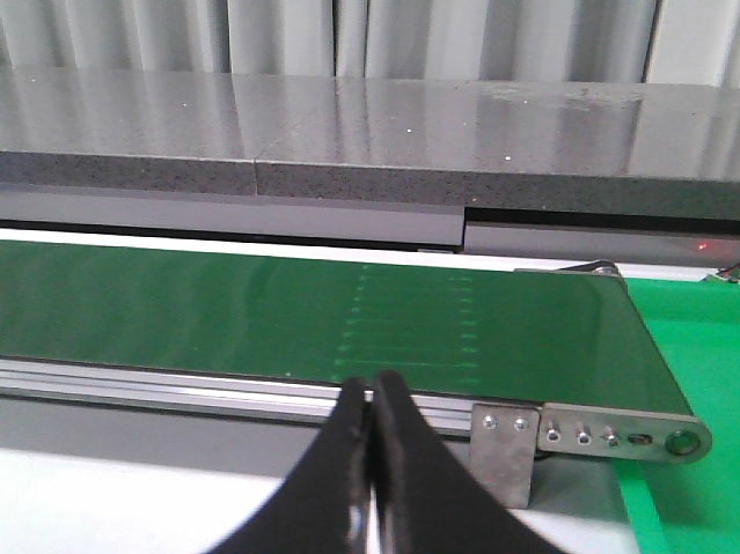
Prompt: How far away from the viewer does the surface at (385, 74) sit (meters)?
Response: Approximately 1.192 meters.

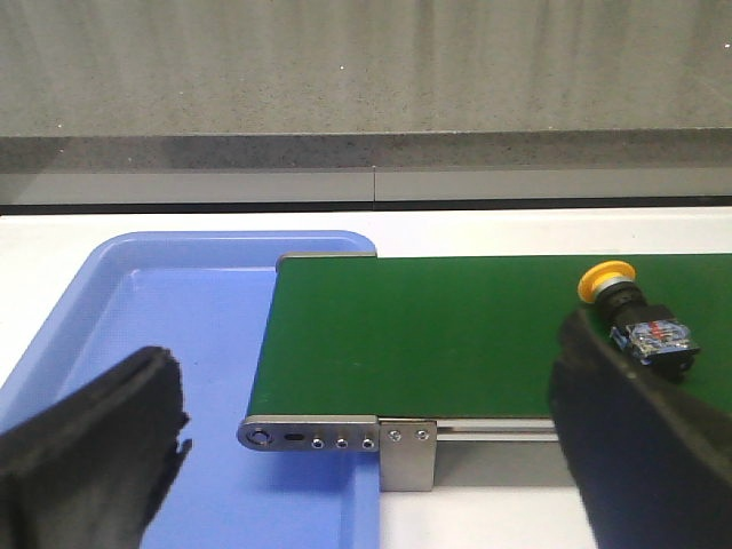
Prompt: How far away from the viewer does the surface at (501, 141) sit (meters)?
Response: Approximately 0.574 meters.

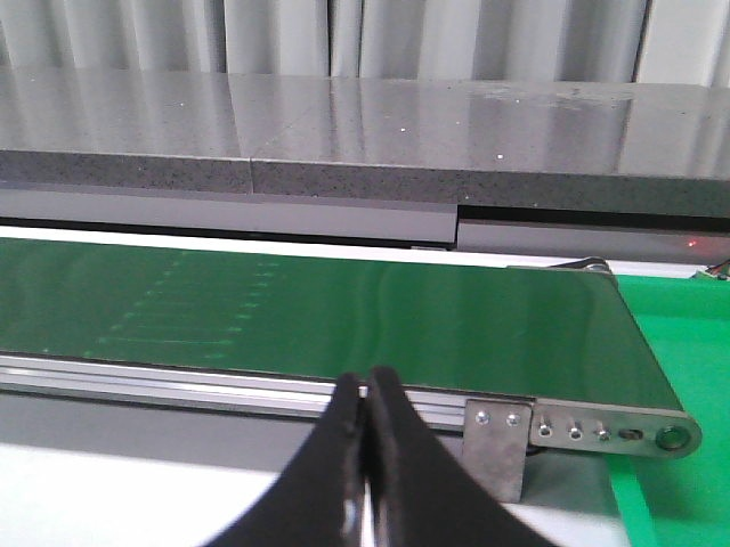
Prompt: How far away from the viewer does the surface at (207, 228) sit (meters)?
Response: Approximately 0.656 meters.

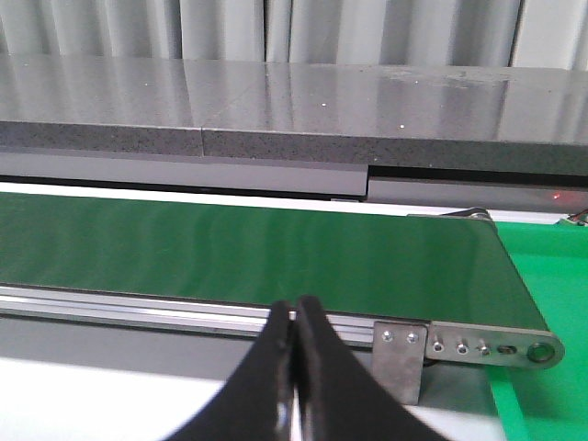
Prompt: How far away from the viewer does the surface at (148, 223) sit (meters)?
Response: Approximately 0.415 meters.

